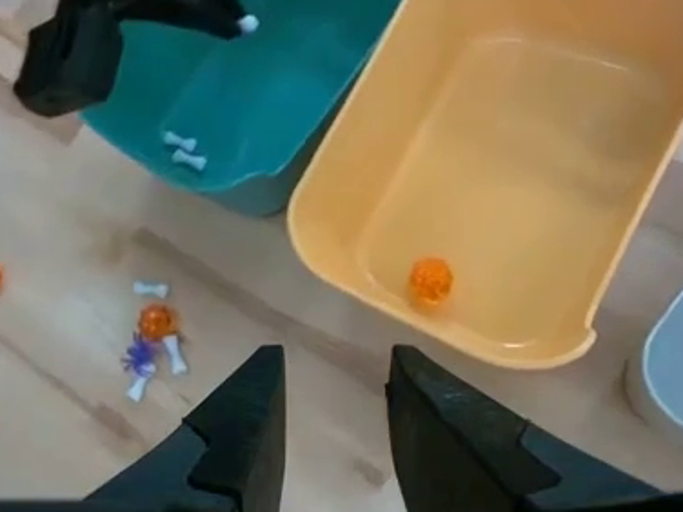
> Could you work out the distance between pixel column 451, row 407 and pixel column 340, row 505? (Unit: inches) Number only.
10.1
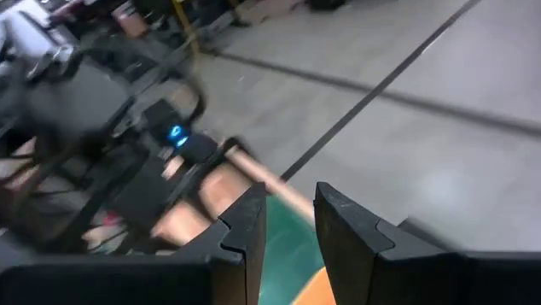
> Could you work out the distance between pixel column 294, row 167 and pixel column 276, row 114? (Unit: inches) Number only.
25.6
